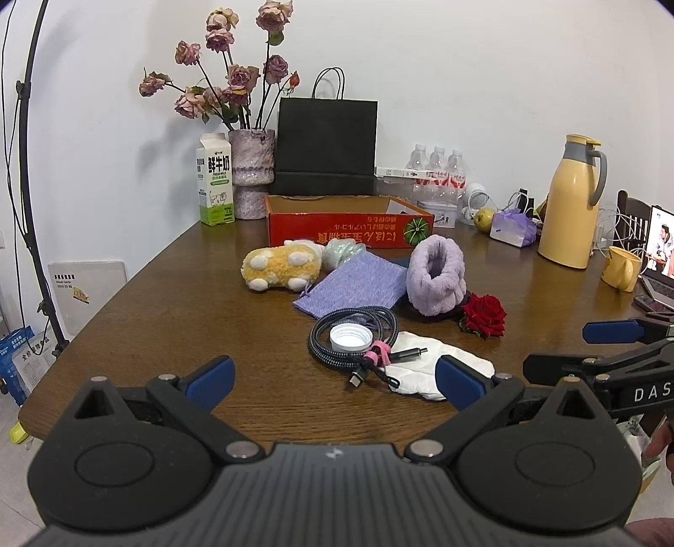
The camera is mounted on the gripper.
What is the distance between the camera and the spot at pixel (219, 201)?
Approx. 73.1 centimetres

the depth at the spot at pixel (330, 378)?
Approx. 26.4 centimetres

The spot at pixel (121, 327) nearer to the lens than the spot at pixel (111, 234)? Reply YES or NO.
YES

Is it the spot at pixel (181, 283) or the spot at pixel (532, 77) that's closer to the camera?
The spot at pixel (181, 283)

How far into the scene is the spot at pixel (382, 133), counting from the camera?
Approx. 84.2 centimetres

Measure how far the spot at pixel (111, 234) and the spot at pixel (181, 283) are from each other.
Approx. 72.1 centimetres

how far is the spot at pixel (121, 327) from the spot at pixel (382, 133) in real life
Approx. 82.2 centimetres

